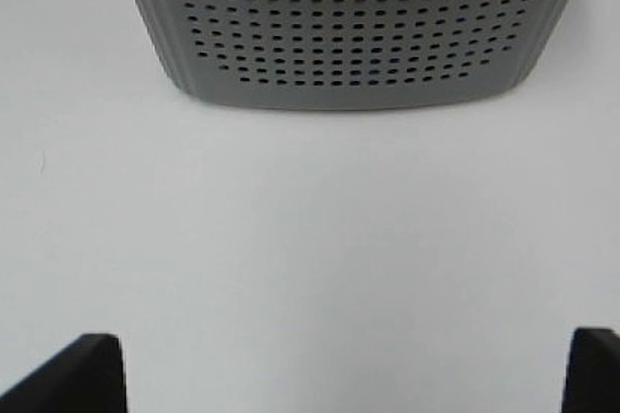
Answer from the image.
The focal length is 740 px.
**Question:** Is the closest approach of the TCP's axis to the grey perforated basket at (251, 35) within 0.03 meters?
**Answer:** no

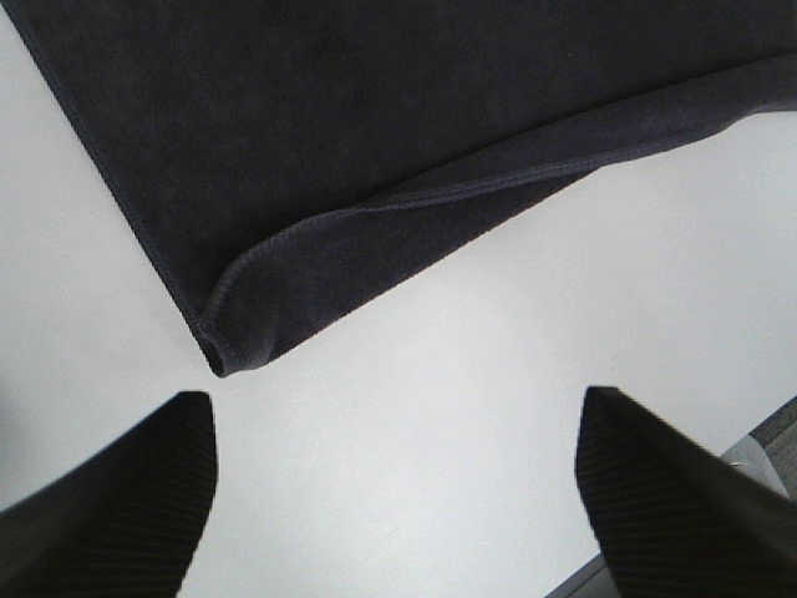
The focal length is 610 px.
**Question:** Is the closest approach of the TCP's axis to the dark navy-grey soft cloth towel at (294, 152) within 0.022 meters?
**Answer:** no

